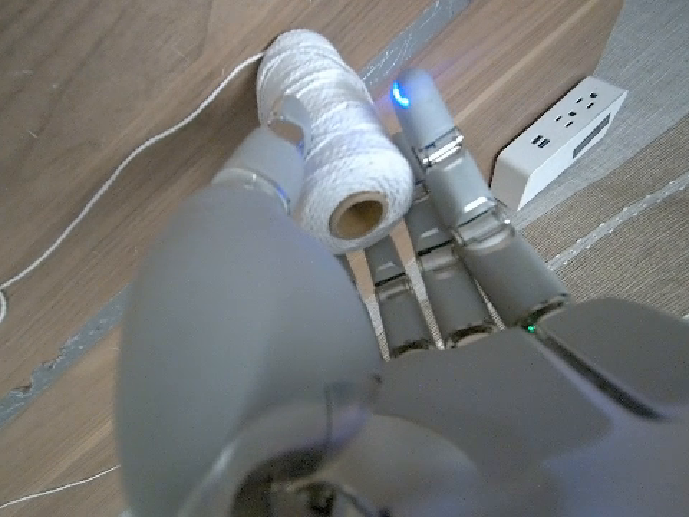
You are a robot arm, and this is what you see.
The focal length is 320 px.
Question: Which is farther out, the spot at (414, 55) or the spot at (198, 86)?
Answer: The spot at (414, 55)

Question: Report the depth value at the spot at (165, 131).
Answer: 15.8 centimeters

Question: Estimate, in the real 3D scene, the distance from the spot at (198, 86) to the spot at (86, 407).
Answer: 24.9 centimeters

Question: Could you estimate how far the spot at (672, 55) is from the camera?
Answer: 42.6 centimeters

